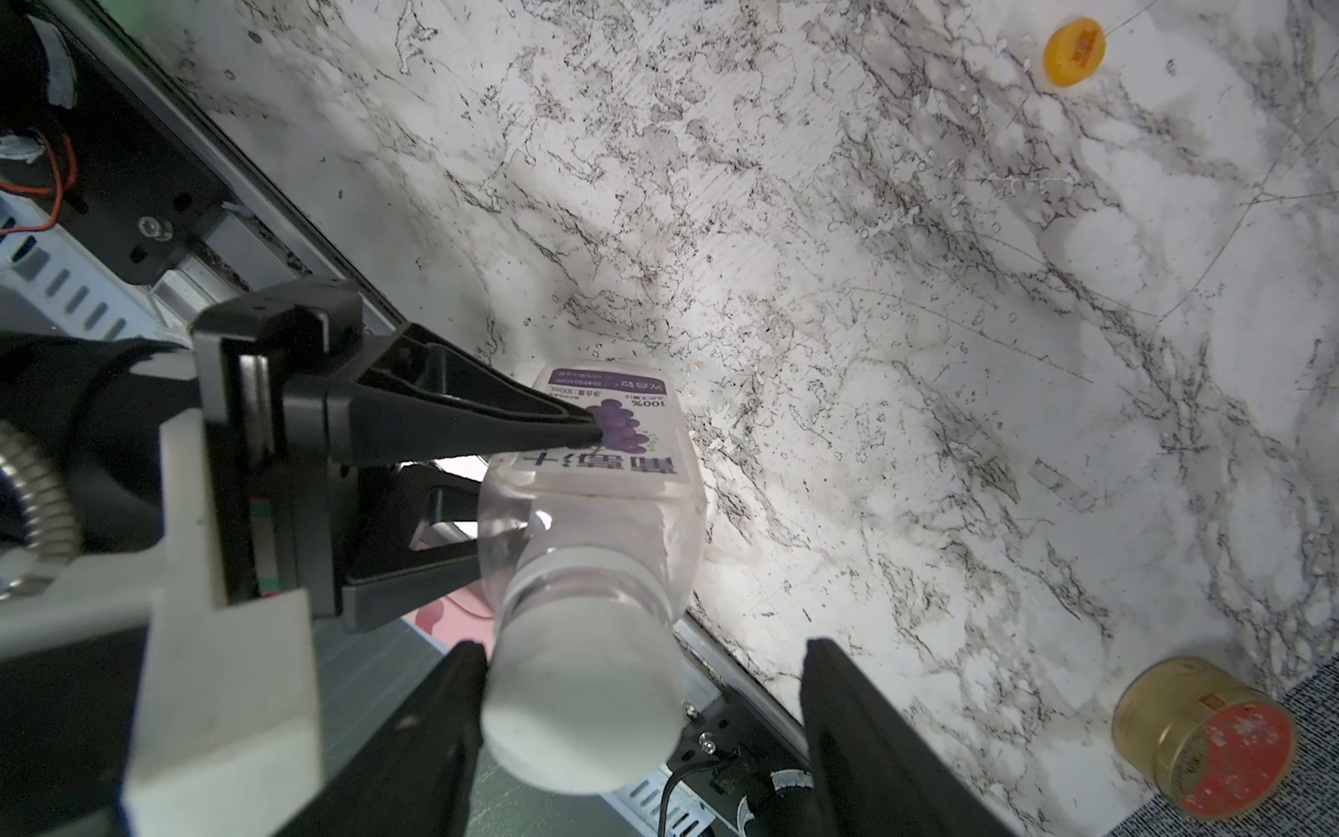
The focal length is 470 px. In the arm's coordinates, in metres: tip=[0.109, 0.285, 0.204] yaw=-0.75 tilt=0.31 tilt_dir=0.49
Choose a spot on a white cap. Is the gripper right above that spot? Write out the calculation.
White cap: pixel (583, 710)
Going straight down, the gripper lands at: (655, 673)
Gap right in the image: about -0.013 m
Gap up in the image: about 0.000 m
Image right, in the arm's axes = (cos(yaw), sin(yaw)) = (cos(-0.75), sin(-0.75)) = (0.732, -0.682)
Image up, in the arm's axes = (-sin(yaw), cos(yaw)) = (0.682, 0.732)
Move = gap right * image right + gap up * image up = -0.013 * (0.732, -0.682) + 0.000 * (0.682, 0.732) = (-0.010, 0.009) m
New position = tip + move = (0.109, 0.285) + (-0.010, 0.009) = (0.099, 0.294) m
Distance to move = sqrt((-0.010)^2 + 0.009^2) = 0.013 m
Lined up (within 0.02 m)? 0.013 < 0.02, so yes
